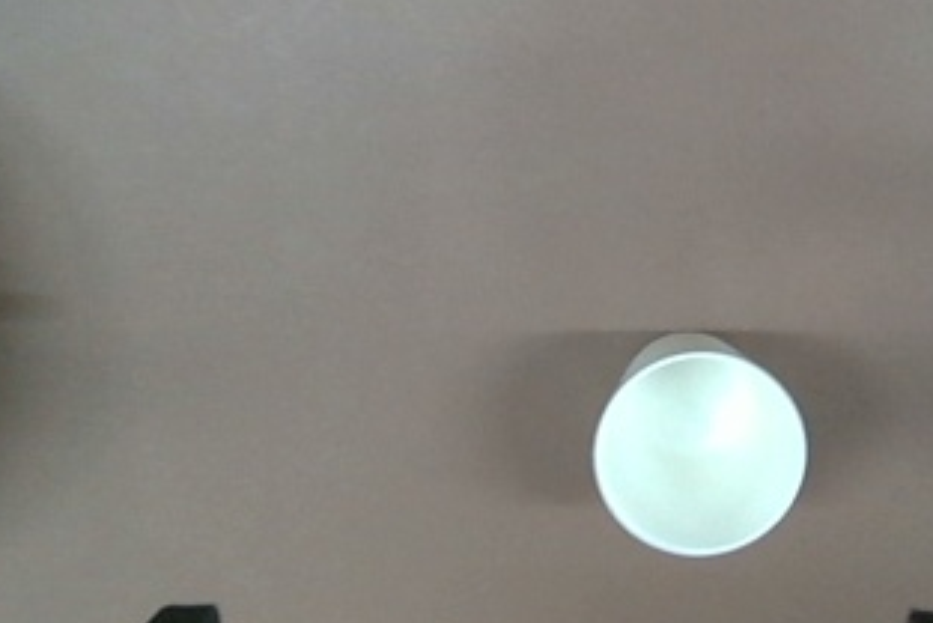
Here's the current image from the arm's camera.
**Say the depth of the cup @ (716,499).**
42.9 cm.

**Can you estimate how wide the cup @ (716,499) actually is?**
7.5 cm.

